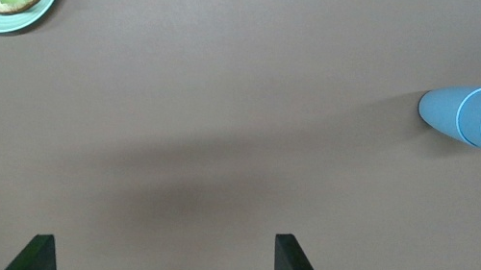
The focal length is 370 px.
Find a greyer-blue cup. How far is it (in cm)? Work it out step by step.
Location: (442, 105)
Edge pixels: (445, 133), (459, 86)
Apparent size = sqrt((459 - 445)**2 + (133 - 86)**2) = 49 px
True size ~ 6.5 cm
Distance from the camera = focal length * true size / apparent size = 370 * 6.5 / 49 = 49.1 cm
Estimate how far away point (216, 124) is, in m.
0.570
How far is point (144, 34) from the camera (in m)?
0.554
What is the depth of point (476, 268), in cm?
59.6
